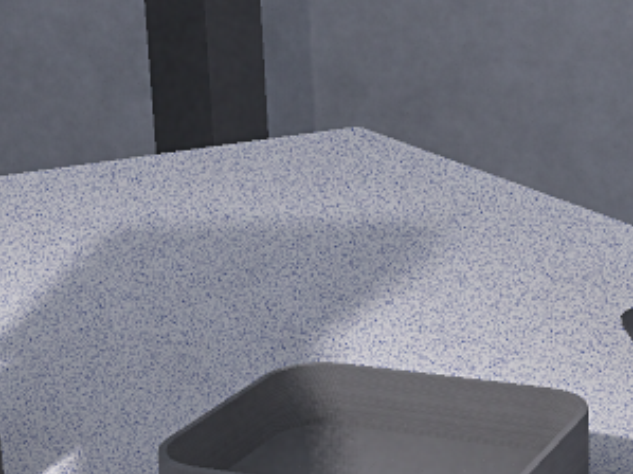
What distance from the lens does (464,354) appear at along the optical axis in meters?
1.402

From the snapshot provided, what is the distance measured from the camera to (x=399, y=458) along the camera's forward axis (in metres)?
1.190

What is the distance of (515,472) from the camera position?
1.151m

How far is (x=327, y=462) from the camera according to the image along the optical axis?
1192 millimetres

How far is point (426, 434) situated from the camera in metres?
1.226

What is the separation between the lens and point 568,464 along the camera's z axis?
43.22 inches

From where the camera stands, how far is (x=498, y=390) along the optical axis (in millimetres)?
1188
